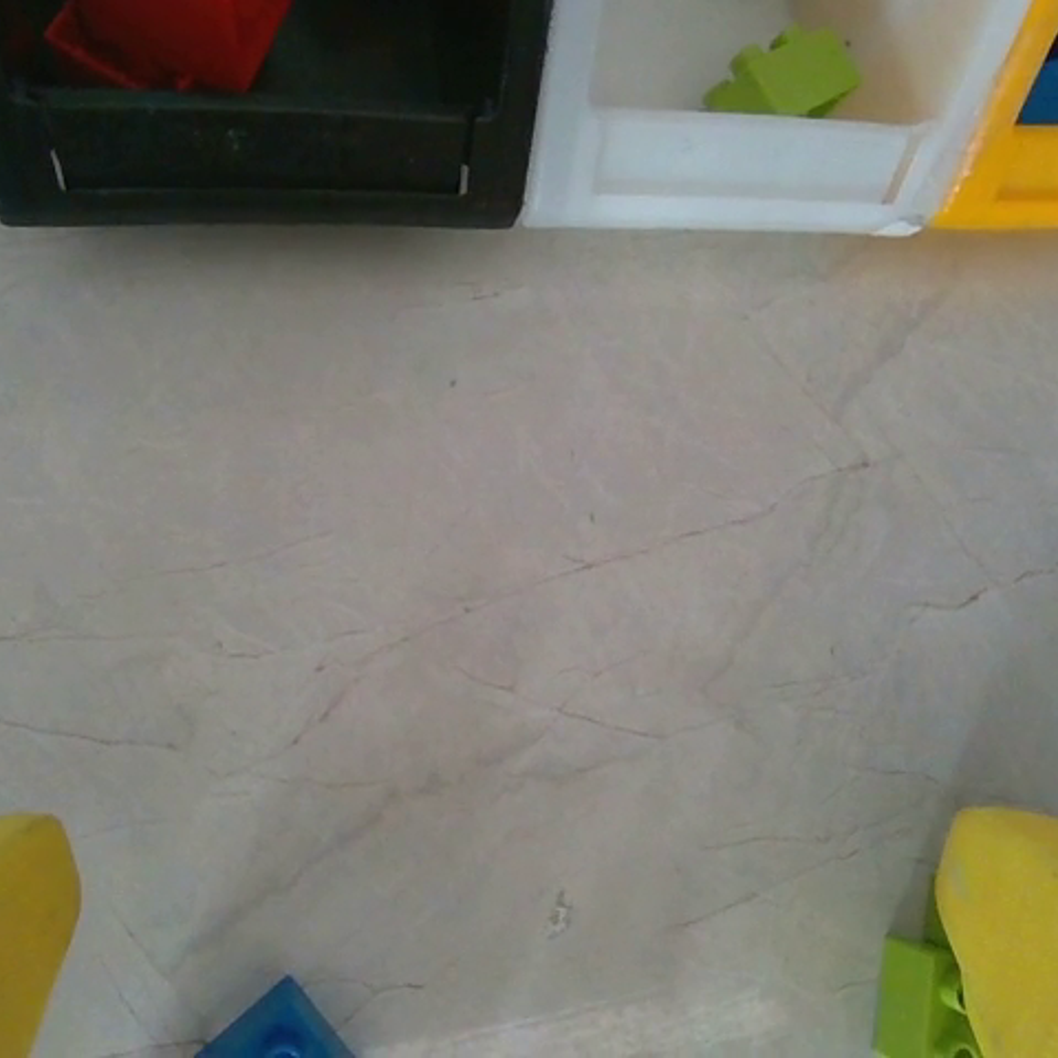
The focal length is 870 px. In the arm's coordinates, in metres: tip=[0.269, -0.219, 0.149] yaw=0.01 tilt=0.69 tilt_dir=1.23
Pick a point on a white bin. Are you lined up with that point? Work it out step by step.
White bin: pixel (732, 166)
Spot straight below the gripper: (359, 769)
Gap right in the image ≈ 0.088 m
Gap up in the image ≈ 0.150 m
Image right, in the arm's axes = (cos(yaw), sin(yaw)) = (cos(0.01), sin(0.01)) = (1.000, 0.010)
Image up, in the arm's axes = (-sin(yaw), cos(yaw)) = (-0.010, 1.000)
Move = gap right × image right + gap up × image up = 0.088 × (1.000, 0.010) + 0.150 × (-0.010, 1.000) = (0.086, 0.151) m
Target = tip + move = (0.269, -0.219) + (0.086, 0.151) = (0.355, -0.068) m
Length of the move = √(0.086² + 0.151²) = 0.174 m
Lined up (within 0.02 m)? 0.174 ≥ 0.02, so no
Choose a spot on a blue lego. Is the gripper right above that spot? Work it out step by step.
Blue lego: pixel (274, 1026)
Spot straight below the gripper: (359, 769)
Gap right in the image ≈ -0.019 m
Gap up in the image ≈ -0.054 m
Image right, in the arm's axes = (cos(yaw), sin(yaw)) = (cos(0.01), sin(0.01)) = (1.000, 0.010)
Image up, in the arm's axes = (-sin(yaw), cos(yaw)) = (-0.010, 1.000)
Move = gap right × image right + gap up × image up = -0.019 × (1.000, 0.010) + (-0.054) × (-0.010, 1.000) = (-0.018, -0.054) m
Target = tip + move = (0.269, -0.219) + (-0.018, -0.054) = (0.251, -0.273) m
Length of the move = √((-0.018)² + (-0.054)²) = 0.057 m
Lined up (within 0.02 m)? 0.057 ≥ 0.02, so no
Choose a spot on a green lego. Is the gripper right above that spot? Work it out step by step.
Green lego: pixel (909, 999)
Spot straight below the gripper: (359, 769)
Gap right in the image ≈ 0.148 m
Gap up in the image ≈ -0.065 m
Image right, in the arm's axes = (cos(yaw), sin(yaw)) = (cos(0.01), sin(0.01)) = (1.000, 0.010)
Image up, in the arm's axes = (-sin(yaw), cos(yaw)) = (-0.010, 1.000)
Move = gap right × image right + gap up × image up = 0.148 × (1.000, 0.010) + (-0.065) × (-0.010, 1.000) = (0.149, -0.064) m
Target = tip + move = (0.269, -0.219) + (0.149, -0.064) = (0.418, -0.283) m
Length of the move = √(0.149² + (-0.064)²) = 0.162 m
Lined up (within 0.02 m)? 0.162 ≥ 0.02, so no
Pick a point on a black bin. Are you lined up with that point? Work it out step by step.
Black bin: pixel (250, 166)
Spot straight below the gripper: (359, 769)
Gap right in the image ≈ -0.032 m
Gap up in the image ≈ 0.135 m
Image right, in the arm's axes = (cos(yaw), sin(yaw)) = (cos(0.01), sin(0.01)) = (1.000, 0.010)
Image up, in the arm's axes = (-sin(yaw), cos(yaw)) = (-0.010, 1.000)
Move = gap right × image right + gap up × image up = -0.032 × (1.000, 0.010) + 0.135 × (-0.010, 1.000) = (-0.033, 0.135) m
Target = tip + move = (0.269, -0.219) + (-0.033, 0.135) = (0.236, -0.084) m
Length of the move = √((-0.033)² + 0.135²) = 0.139 m
Lined up (within 0.02 m)? 0.139 ≥ 0.02, so no
